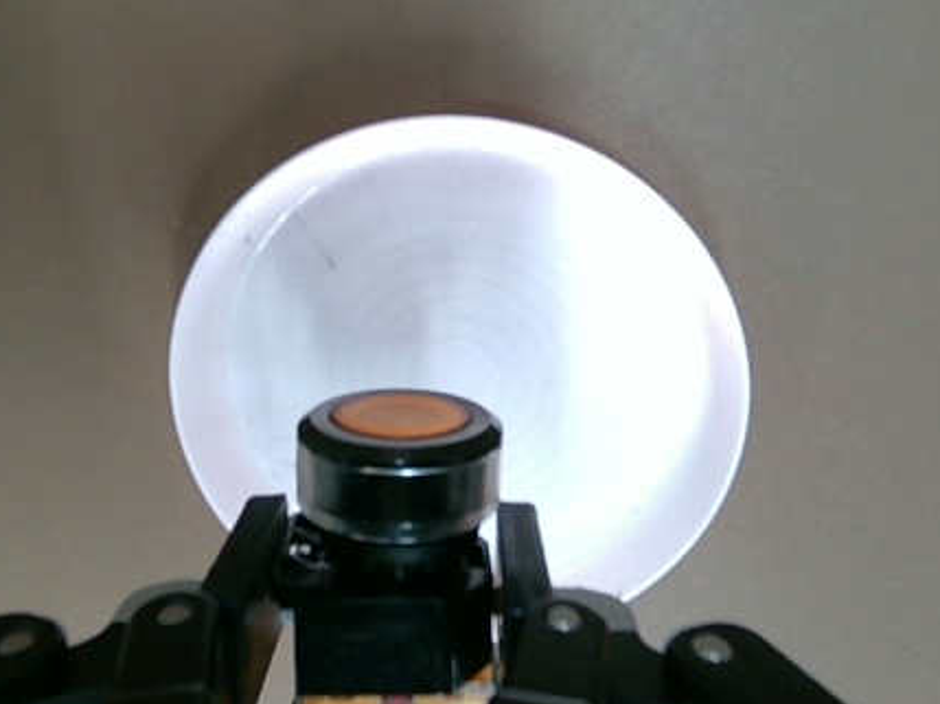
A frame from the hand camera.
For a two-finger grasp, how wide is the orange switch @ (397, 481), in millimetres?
35 mm
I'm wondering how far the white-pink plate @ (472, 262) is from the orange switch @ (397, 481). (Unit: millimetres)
127 mm
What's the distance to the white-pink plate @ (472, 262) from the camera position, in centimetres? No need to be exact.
26 cm
